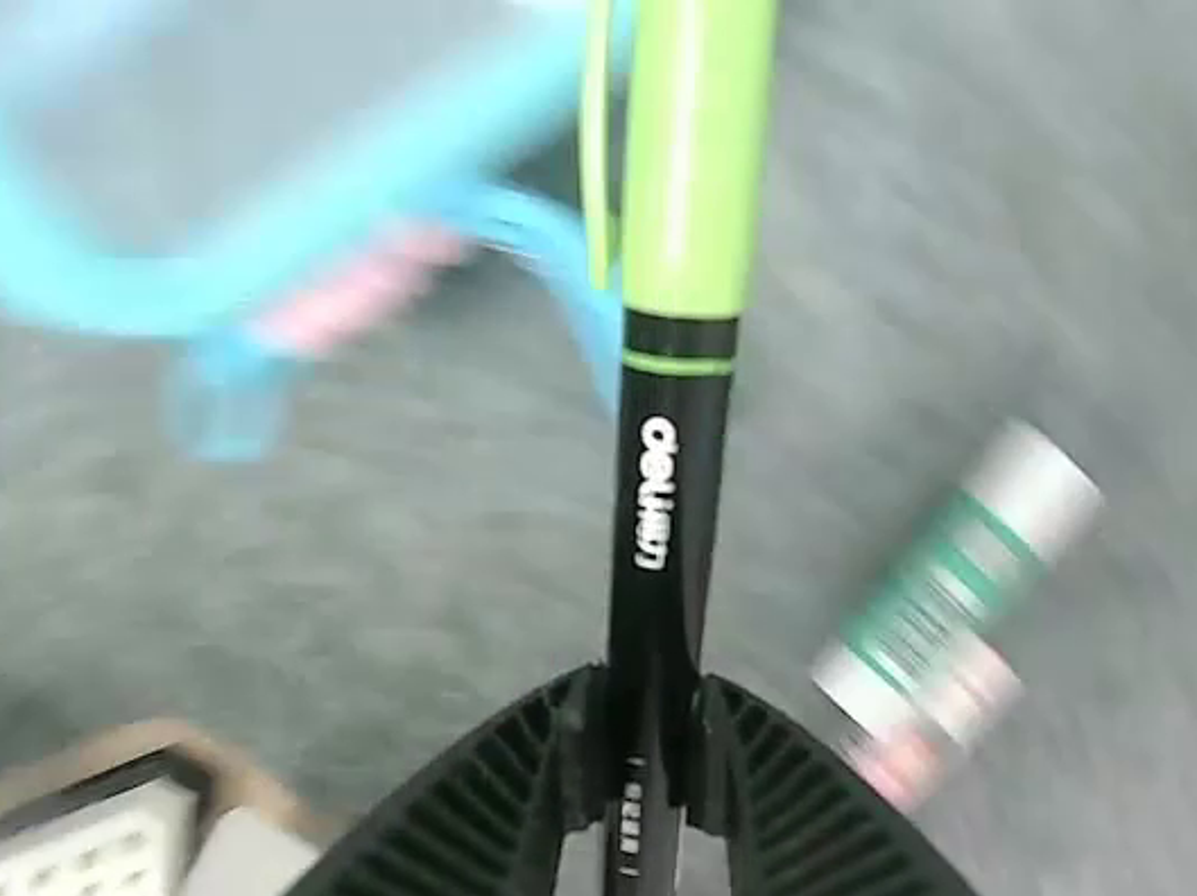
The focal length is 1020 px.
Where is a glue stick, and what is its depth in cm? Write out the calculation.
Location: (1028, 498)
Edges: (850, 716), (1065, 453)
Apparent size = √((1065 - 850)² + (716 - 453)²) = 340 px
Actual size ≈ 8.6 cm
Distance from the camera = focal length × actual size / apparent size = 1020 × 8.6 / 340 = 25.8 cm
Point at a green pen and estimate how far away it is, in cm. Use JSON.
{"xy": [702, 50], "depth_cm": 9.6}
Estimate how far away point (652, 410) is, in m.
0.111
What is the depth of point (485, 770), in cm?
11.0
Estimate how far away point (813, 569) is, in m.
0.256
